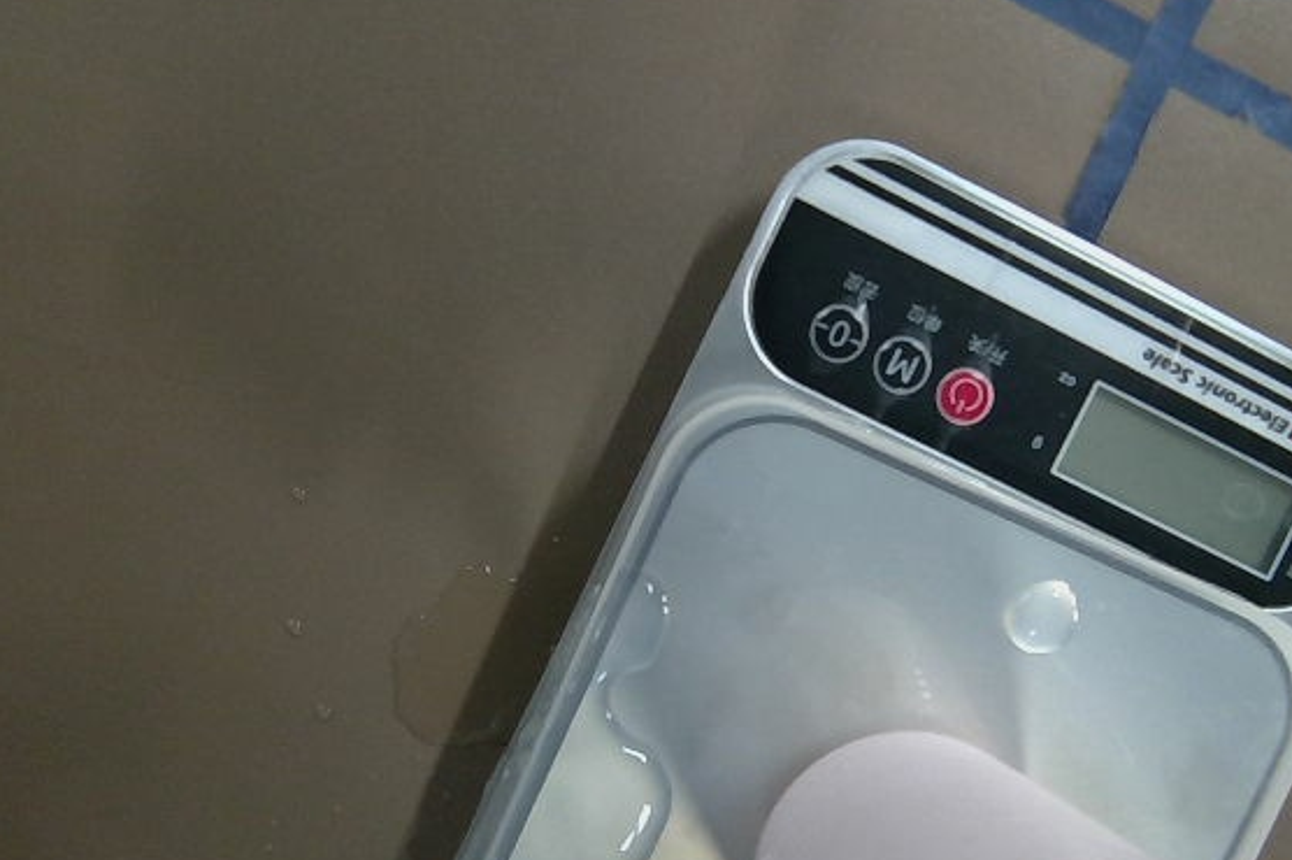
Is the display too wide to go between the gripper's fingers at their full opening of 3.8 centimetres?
no

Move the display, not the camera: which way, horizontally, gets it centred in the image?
left

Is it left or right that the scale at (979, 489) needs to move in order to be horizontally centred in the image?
left

